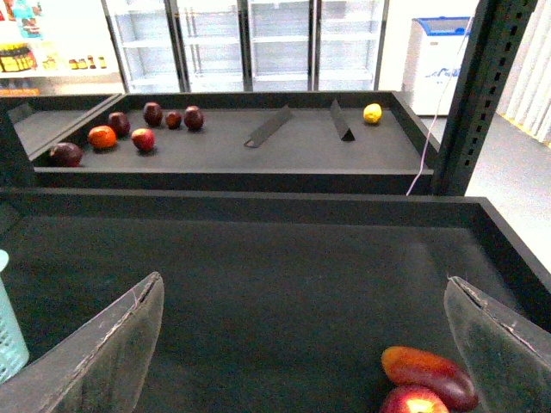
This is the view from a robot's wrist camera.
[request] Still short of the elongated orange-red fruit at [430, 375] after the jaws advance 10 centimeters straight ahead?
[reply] Yes
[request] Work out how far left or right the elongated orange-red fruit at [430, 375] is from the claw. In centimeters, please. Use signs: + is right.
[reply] +19.1
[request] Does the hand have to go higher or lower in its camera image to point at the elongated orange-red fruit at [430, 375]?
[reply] down
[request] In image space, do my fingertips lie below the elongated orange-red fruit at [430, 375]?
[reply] No
